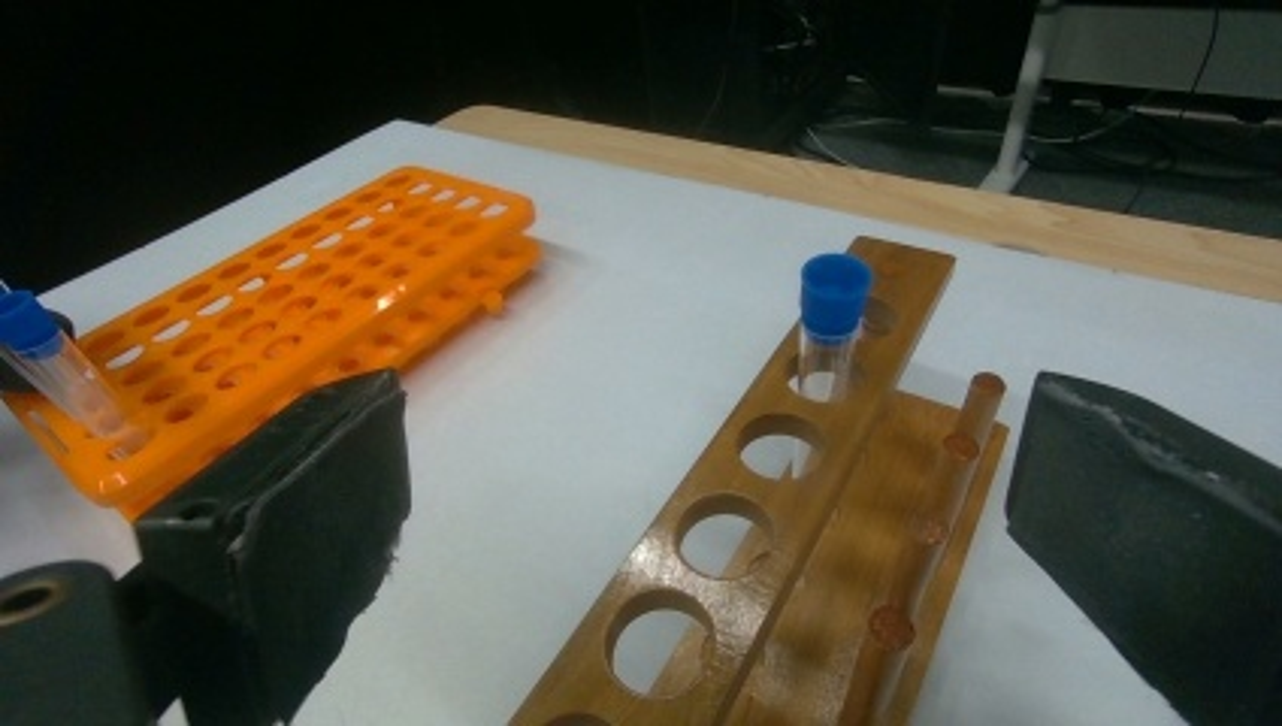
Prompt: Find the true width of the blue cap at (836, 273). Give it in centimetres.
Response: I'd estimate 1.4 cm.

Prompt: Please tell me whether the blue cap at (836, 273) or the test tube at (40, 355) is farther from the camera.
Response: I think the test tube.

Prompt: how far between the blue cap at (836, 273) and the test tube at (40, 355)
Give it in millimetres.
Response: Around 258 mm, point to point.

